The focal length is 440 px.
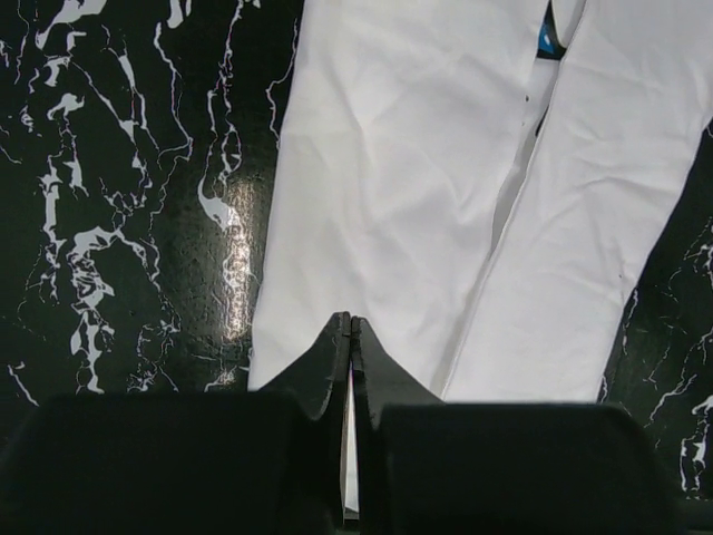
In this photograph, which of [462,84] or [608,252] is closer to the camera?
[462,84]

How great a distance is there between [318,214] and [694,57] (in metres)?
0.238

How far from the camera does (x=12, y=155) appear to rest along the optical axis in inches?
9.80

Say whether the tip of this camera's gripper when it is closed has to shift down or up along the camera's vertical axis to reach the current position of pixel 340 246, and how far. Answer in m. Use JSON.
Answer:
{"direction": "up", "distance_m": 0.034}

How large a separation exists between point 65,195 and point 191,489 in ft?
0.930

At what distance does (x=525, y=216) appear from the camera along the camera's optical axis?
0.878 ft

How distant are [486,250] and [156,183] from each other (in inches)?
7.97

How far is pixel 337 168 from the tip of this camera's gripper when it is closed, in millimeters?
134

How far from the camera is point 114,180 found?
0.254m

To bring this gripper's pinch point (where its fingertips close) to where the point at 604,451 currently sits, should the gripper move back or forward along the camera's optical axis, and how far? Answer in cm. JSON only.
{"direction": "back", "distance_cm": 11.7}

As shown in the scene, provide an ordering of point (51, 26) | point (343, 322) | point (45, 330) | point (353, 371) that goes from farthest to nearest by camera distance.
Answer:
point (45, 330) > point (51, 26) > point (343, 322) > point (353, 371)

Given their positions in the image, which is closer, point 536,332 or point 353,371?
point 353,371

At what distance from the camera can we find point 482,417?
0.034 m

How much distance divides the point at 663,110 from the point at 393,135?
16.3 centimetres

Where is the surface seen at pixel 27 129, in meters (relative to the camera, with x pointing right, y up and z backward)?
(-0.190, 0.081, -0.246)

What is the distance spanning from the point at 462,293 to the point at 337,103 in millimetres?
138

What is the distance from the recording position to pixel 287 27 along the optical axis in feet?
0.790

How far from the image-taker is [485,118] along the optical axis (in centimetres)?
25.4

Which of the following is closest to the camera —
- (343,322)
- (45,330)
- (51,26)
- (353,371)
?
(353,371)

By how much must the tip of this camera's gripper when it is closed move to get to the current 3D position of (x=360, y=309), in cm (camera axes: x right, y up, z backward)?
(0.3, -0.5, -12.7)

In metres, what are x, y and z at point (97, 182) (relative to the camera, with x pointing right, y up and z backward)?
(-0.154, 0.053, -0.254)

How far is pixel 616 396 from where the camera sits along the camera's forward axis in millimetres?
298

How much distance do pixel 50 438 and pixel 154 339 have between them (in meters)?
0.268

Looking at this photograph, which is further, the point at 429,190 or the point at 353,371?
the point at 429,190

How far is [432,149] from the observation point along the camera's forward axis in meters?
0.256

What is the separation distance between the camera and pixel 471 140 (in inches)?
10.09

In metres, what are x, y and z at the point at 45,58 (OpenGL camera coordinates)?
(-0.174, 0.118, -0.239)
